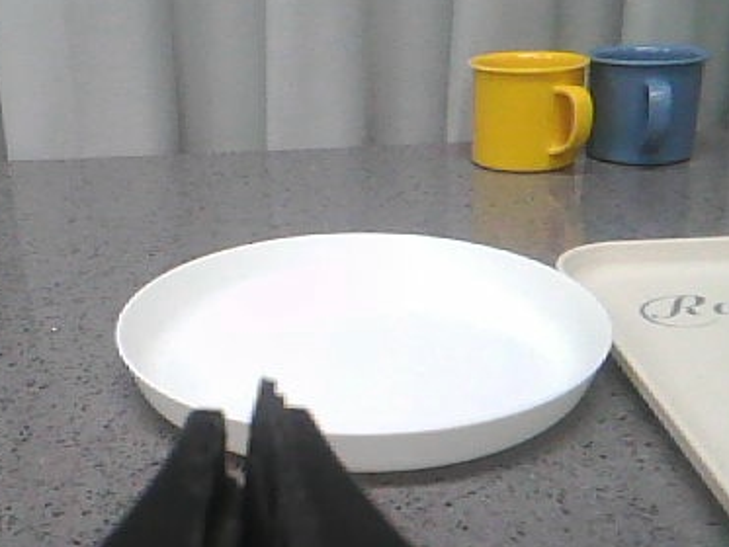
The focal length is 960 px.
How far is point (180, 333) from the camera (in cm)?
39.8
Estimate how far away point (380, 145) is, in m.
0.726
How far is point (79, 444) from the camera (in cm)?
32.7
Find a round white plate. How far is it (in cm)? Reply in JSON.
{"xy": [364, 346], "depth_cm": 38.9}
